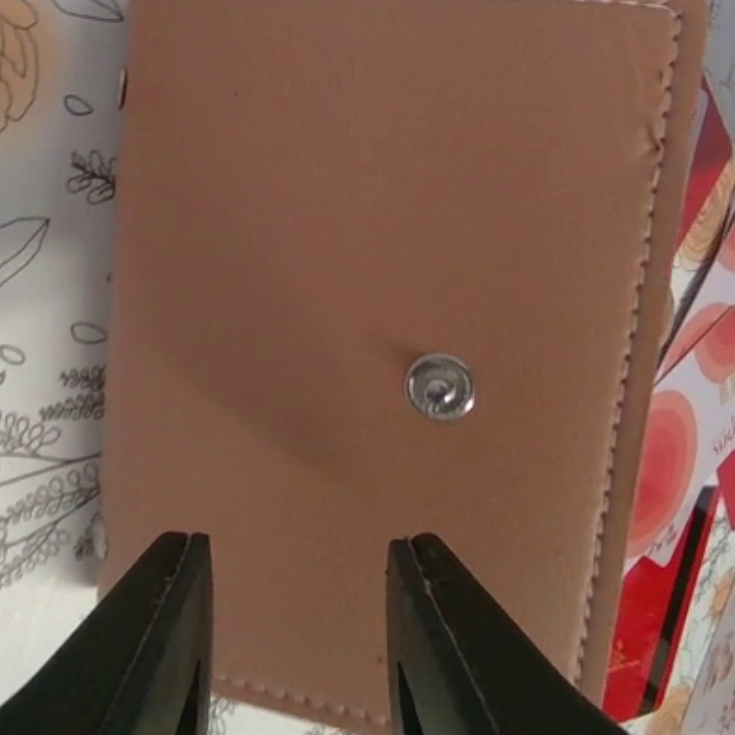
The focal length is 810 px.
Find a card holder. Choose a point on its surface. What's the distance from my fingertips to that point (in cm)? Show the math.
Where the fingertips would meet: at (303, 577), depth ≈ 9.5 cm
Card holder: at (408, 149), depth ≈ 10.3 cm
Forward = object depth - fingertip depth = 10.3 - 9.5 = 0.8 cm
Right of the fingertips ≈ 1.4 cm
Down from the fingertips ≈ -5.2 cm
Total distance = √(forward² + right² + down²) = √(0.8² + 1.4² + (-5.2)²) = 5.4 cm
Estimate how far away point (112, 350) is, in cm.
12.7
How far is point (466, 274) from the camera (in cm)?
10.3
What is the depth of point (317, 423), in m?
0.11
